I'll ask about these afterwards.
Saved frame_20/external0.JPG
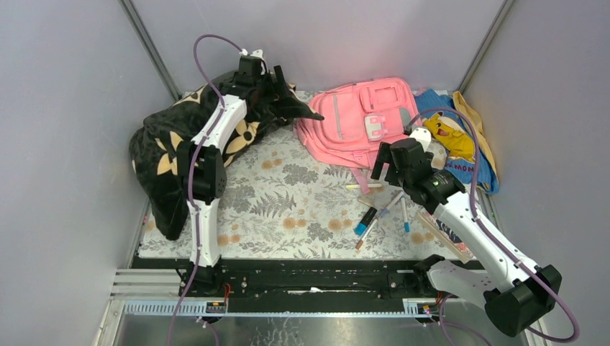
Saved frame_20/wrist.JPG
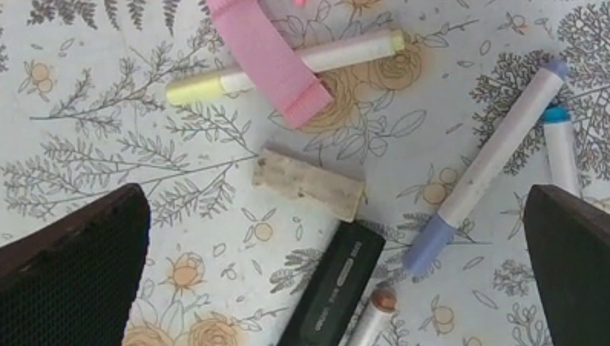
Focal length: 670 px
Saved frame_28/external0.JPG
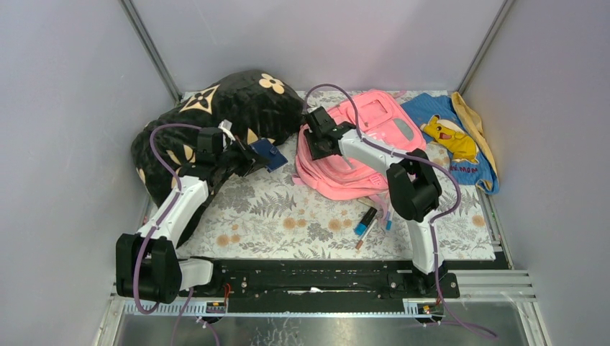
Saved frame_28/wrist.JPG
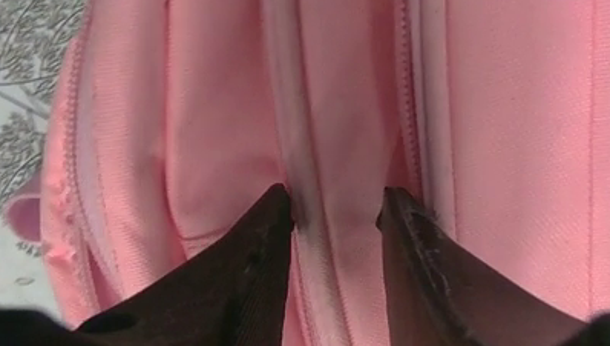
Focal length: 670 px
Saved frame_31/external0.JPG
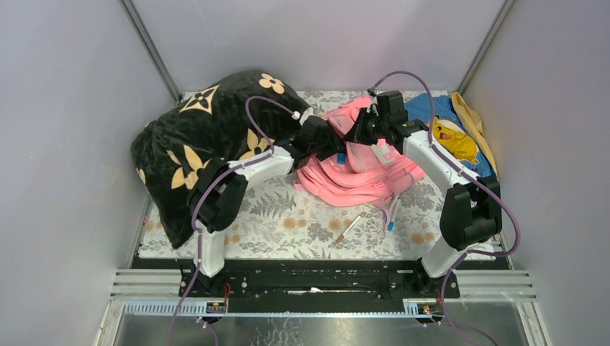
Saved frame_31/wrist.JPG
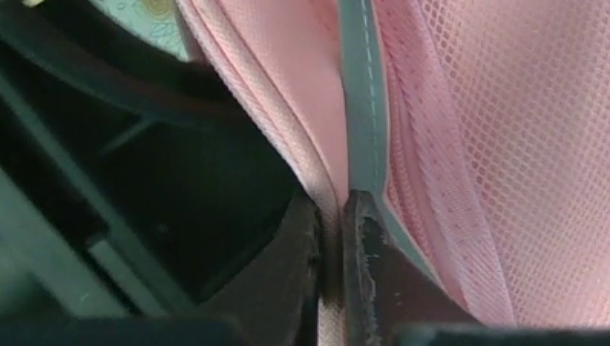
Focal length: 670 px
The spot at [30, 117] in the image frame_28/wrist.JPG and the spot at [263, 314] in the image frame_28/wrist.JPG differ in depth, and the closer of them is the spot at [263, 314] in the image frame_28/wrist.JPG.
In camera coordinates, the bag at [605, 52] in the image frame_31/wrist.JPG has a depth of 6in.
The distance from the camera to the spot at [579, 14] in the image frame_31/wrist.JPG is 6in.
